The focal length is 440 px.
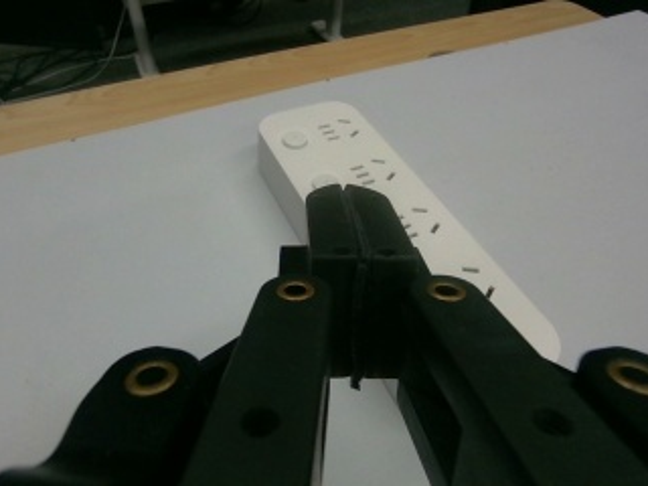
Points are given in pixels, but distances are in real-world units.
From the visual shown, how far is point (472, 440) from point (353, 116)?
256 mm

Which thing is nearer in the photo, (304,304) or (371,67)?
(304,304)

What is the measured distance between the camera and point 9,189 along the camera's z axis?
0.271 m

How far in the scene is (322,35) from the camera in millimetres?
1870

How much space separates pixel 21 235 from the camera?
0.809 feet

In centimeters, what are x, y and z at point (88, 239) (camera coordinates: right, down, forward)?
(-13.5, -0.2, 24.8)

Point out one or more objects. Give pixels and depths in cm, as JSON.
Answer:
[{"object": "power strip", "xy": [430, 201], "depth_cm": 24.0}]

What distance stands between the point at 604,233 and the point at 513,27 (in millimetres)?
336

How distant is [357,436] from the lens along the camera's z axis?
0.185m

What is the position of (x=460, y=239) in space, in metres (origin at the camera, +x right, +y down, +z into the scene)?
(0.068, -0.001, 0.222)

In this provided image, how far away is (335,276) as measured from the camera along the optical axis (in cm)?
8.1

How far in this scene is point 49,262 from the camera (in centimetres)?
23.6

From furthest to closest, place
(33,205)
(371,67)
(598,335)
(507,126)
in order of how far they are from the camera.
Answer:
(371,67)
(507,126)
(33,205)
(598,335)

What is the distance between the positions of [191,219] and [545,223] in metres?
0.218

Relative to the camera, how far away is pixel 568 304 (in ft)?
0.776

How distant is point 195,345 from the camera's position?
0.208 metres

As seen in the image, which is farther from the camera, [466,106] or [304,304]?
[466,106]

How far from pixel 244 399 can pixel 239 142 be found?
11.03 inches
